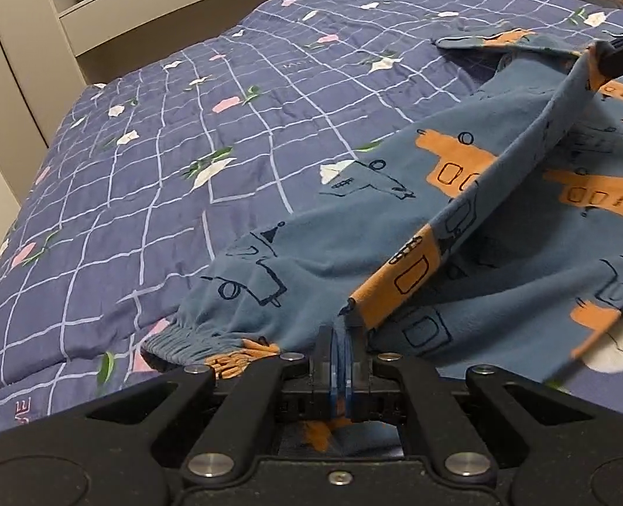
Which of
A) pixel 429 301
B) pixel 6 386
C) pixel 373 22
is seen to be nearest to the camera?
pixel 429 301

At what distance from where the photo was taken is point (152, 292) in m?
0.30

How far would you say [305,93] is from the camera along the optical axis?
552mm

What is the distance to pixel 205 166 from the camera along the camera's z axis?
447 millimetres

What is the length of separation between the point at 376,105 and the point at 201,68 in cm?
57.4

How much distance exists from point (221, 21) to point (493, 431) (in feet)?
6.64

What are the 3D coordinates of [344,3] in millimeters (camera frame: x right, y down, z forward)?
(74, -617, 963)

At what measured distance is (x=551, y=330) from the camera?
181 millimetres

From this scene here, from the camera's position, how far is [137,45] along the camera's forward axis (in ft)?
5.61

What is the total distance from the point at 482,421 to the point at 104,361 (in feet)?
0.84

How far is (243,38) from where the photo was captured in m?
1.06

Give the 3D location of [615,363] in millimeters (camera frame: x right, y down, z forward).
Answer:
(138, 53, 162)

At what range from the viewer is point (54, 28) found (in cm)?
138.4

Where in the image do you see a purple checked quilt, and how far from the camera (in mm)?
[230, 110], 571 mm

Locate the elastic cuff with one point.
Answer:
(186, 340)

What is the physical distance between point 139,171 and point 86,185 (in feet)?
0.28

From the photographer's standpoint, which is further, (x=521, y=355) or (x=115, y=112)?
(x=115, y=112)

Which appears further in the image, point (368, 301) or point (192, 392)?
point (368, 301)

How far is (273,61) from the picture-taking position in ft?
2.43
